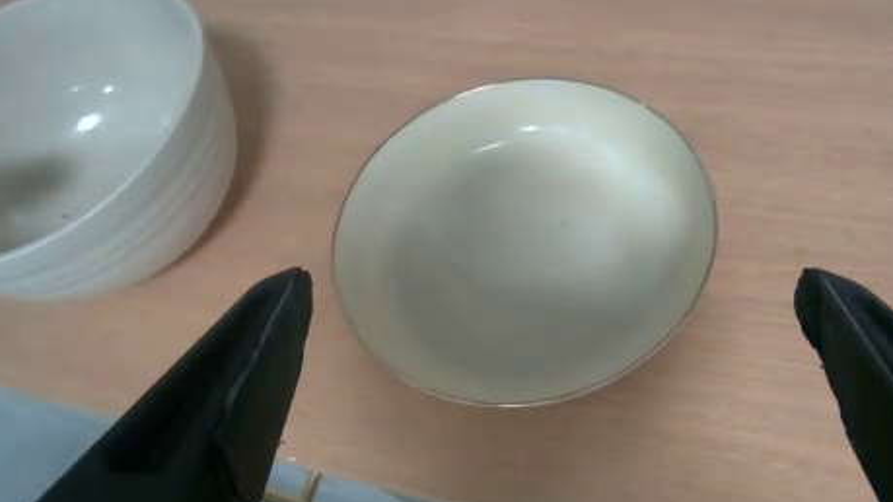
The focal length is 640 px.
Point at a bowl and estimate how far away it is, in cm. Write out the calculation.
Location: (524, 246)
Opposite edges: (335, 243), (714, 243)
Size in pixels = 714 - 335 = 379 px
True size ≈ 16.1 cm
Distance = focal length · true size / size in pixels = 640 · 16.1 / 379 = 27.2 cm
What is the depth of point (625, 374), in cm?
24.3
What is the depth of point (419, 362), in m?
0.255
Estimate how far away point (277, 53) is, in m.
0.392
